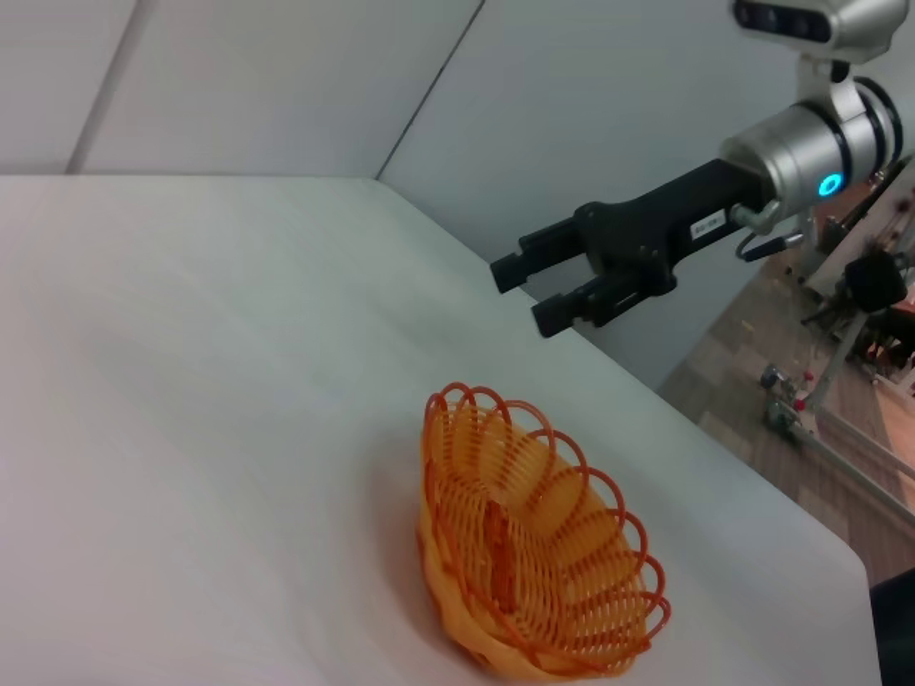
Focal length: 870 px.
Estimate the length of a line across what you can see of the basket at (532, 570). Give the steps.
Real span ≈ 13.6 cm
Edges: (422, 449), (634, 661)
Apparent span = √((634 - 422)² + (661 - 449)²) = 300 px
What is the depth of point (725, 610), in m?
0.557
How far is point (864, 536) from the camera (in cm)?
317.3
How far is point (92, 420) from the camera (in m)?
0.375
